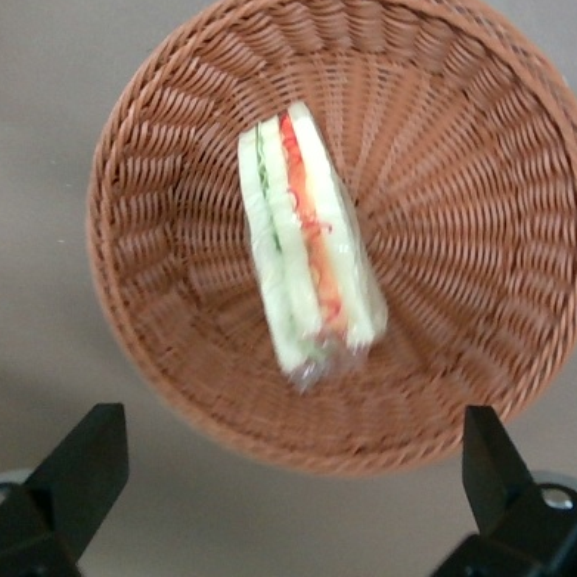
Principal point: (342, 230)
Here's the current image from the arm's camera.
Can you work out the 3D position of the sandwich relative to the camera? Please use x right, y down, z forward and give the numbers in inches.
(-0.7, 0.3, 11.1)
